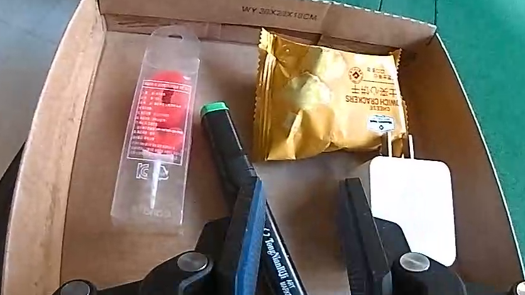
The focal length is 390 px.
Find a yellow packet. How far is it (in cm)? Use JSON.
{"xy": [319, 100], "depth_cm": 18.1}
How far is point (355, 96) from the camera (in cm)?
18.8
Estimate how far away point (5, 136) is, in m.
0.861
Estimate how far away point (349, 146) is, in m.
0.181
